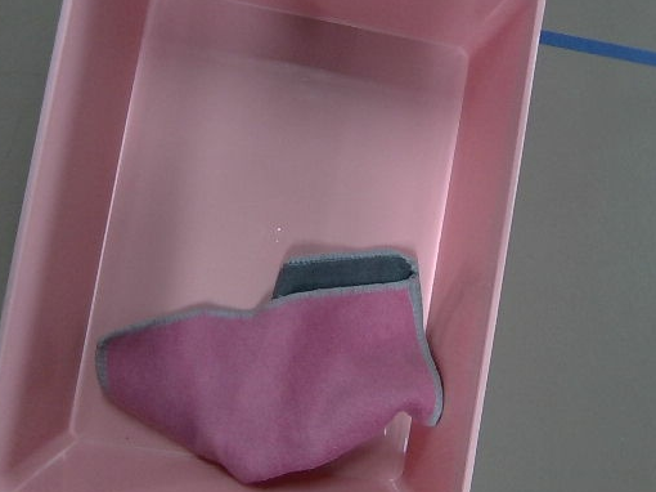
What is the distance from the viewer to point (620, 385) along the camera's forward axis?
420 mm

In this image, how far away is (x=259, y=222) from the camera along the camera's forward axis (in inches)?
15.97

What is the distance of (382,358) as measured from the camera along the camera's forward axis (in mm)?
380

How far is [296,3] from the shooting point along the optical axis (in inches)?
15.56

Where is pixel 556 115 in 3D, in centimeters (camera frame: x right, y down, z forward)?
(16.4, -9.4, 42.0)

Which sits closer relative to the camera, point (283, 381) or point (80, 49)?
point (80, 49)

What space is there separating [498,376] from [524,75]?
20.8cm

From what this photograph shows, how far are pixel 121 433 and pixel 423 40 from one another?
33.5 cm

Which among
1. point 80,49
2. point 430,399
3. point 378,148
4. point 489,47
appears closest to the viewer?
point 80,49

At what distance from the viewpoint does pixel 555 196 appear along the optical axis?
419 mm

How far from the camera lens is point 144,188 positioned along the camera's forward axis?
1.317 feet

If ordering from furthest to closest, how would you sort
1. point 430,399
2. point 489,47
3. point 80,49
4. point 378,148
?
point 378,148 → point 489,47 → point 430,399 → point 80,49

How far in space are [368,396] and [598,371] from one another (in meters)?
0.179

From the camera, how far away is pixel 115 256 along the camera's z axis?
400mm

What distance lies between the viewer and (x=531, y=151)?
16.49 inches

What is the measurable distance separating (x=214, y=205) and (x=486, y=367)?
0.677ft

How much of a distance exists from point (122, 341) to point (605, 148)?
0.358 metres

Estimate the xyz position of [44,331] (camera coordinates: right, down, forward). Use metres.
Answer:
(-0.156, 0.047, 0.335)

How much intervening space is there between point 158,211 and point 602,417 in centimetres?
34.2

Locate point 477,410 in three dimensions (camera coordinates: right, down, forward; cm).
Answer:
(7.9, 8.6, 31.1)

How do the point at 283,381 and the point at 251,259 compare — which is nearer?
the point at 283,381

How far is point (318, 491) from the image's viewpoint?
379 mm

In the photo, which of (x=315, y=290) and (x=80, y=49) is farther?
(x=315, y=290)
